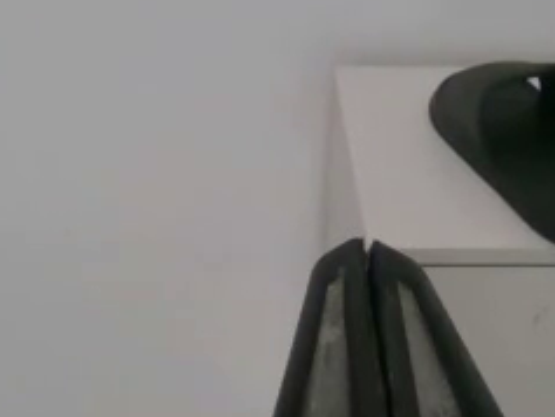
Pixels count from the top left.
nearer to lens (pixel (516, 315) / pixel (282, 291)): pixel (516, 315)
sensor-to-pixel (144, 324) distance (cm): 72.1
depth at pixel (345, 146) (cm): 47.0
